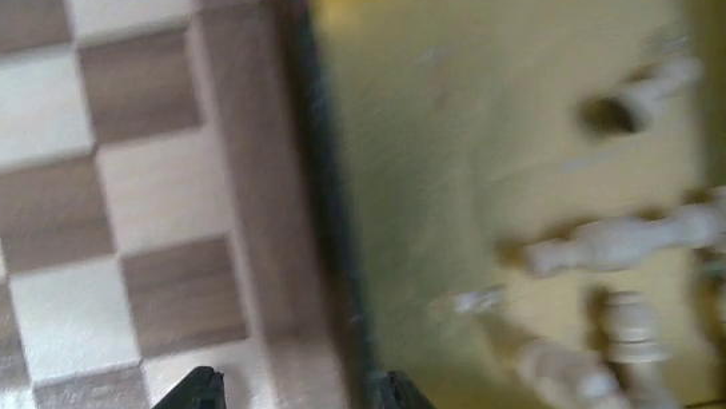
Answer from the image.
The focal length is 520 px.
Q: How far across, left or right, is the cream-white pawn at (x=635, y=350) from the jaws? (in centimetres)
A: right 10.0
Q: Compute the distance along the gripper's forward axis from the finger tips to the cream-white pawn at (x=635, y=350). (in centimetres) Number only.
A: 5.1
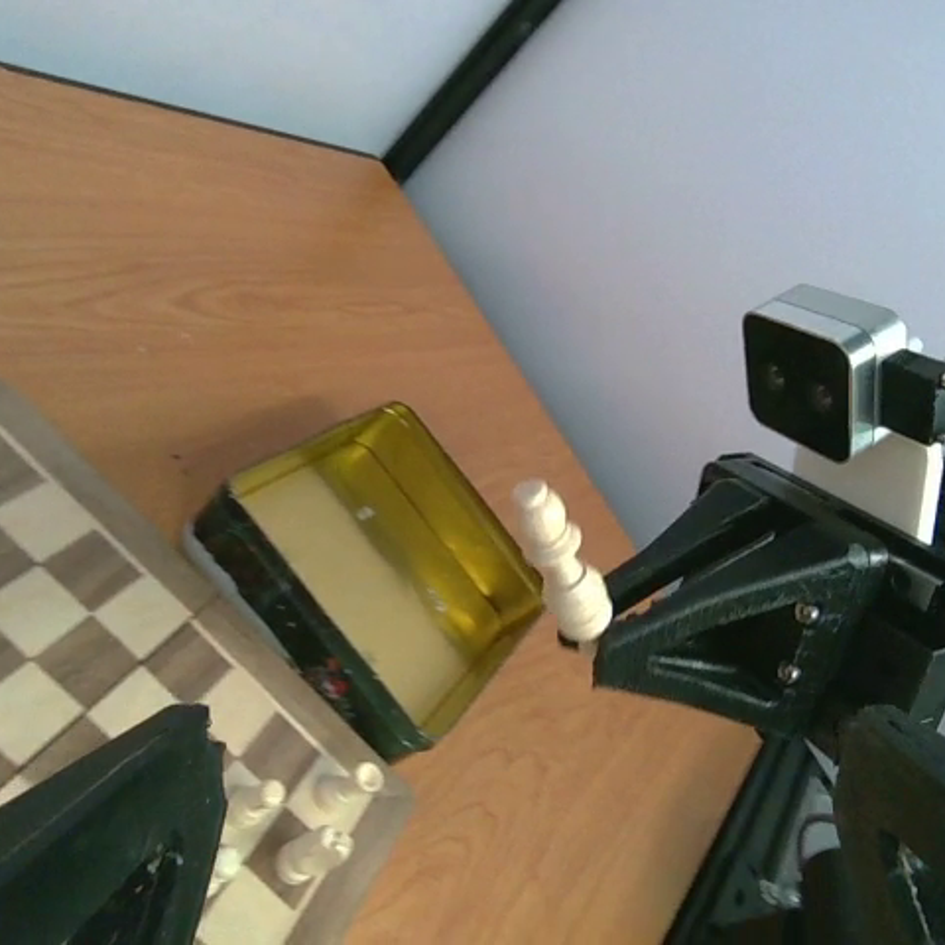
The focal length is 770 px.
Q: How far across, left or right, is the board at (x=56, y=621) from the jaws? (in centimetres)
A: left 19.3
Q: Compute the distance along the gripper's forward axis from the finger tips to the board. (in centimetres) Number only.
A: 18.4
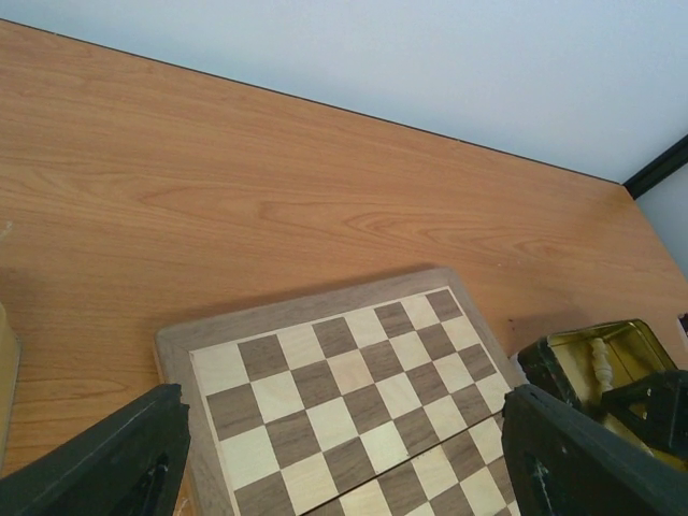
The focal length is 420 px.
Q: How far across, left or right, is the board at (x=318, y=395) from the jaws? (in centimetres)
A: left 1.9
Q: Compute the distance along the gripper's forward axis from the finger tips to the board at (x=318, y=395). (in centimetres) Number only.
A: 16.2
